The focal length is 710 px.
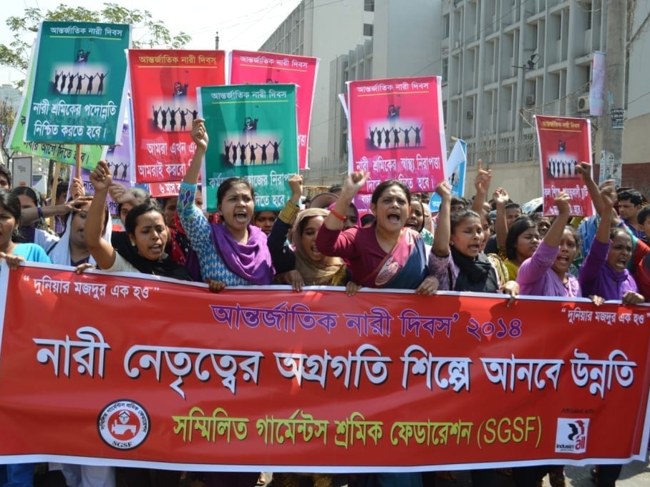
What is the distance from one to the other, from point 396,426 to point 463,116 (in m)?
31.7

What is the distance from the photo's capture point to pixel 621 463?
13.5 ft

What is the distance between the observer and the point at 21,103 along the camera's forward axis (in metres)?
5.83

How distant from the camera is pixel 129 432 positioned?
3529 millimetres

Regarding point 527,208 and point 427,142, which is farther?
point 527,208

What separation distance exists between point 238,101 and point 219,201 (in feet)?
3.16

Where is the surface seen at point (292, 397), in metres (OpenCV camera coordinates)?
(-0.17, 0.81, 3.71)

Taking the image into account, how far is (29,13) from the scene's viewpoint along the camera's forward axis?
1831 cm

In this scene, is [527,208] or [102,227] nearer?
[102,227]

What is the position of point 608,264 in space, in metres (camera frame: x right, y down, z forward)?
(1.75, 0.13, 4.40)

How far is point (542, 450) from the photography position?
399 centimetres

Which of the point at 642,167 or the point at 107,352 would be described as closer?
the point at 107,352

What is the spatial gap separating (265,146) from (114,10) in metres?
16.5

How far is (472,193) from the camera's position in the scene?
95.5 ft

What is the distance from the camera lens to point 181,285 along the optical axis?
3.70m

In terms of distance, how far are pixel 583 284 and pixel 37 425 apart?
3237 mm

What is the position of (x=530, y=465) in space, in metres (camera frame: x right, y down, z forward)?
(1.14, 1.23, 3.95)

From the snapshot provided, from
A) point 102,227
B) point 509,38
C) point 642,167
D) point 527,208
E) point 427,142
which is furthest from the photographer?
point 509,38

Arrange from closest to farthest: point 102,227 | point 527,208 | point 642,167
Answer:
point 102,227 < point 527,208 < point 642,167

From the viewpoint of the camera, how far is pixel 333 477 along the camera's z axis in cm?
416

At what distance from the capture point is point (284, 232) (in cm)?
379

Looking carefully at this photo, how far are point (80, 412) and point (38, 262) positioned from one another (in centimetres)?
80

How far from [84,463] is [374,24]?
40802 millimetres
